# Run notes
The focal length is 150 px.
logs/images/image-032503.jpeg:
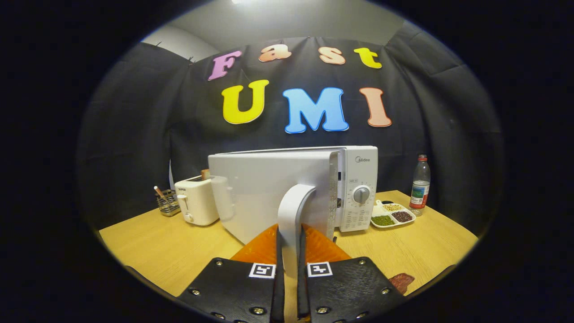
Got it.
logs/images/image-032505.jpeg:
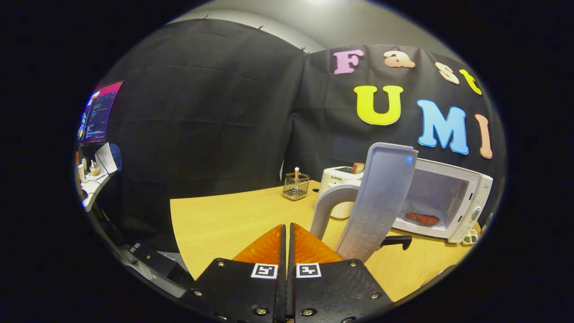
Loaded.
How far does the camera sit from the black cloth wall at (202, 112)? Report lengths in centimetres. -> 63.7 cm.
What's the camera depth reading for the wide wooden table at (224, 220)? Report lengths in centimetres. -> 37.8 cm.
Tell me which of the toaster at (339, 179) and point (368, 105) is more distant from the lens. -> Point (368, 105).
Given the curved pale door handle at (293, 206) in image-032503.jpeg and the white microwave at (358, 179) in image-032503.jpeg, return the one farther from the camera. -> The white microwave.
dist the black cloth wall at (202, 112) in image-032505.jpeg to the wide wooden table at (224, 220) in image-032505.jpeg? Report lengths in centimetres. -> 64.6 cm.
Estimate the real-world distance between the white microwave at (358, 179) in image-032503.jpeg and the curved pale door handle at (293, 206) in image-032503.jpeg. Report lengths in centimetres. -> 21.2 cm.
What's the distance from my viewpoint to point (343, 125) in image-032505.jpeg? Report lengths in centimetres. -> 83.3 cm.
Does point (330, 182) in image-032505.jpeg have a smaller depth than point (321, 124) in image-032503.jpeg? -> Yes.
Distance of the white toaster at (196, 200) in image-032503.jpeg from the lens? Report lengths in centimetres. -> 34.3 cm.
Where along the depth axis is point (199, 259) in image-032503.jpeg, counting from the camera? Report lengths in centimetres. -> 21.4 cm.
